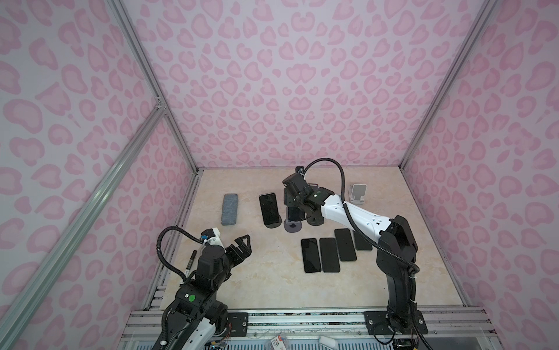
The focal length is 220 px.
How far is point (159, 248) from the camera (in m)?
0.524
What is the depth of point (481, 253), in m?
0.787
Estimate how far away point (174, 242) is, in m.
0.964
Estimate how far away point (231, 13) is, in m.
0.738
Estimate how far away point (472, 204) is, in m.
0.824
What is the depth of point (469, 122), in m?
0.830
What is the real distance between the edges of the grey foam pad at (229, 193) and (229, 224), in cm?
16.0
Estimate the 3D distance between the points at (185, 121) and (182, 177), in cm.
29.8
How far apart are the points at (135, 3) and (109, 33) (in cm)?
13.3
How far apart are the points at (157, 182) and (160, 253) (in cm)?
51.9
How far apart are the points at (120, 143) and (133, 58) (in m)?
0.319
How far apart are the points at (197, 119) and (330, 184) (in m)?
0.730
